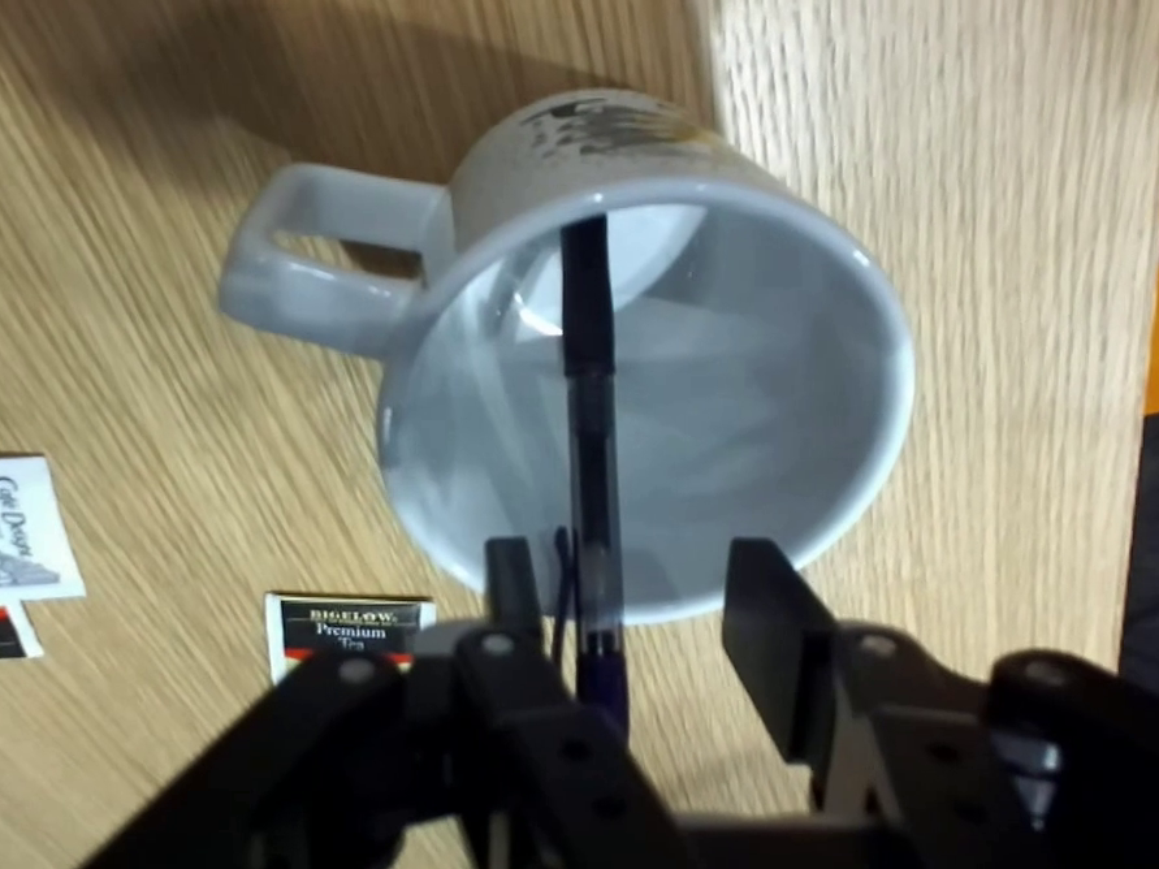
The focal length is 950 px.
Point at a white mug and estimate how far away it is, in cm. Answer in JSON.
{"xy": [764, 336], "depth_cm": 19.1}
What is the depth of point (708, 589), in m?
0.15
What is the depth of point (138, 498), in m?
0.28
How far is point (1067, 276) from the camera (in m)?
0.24
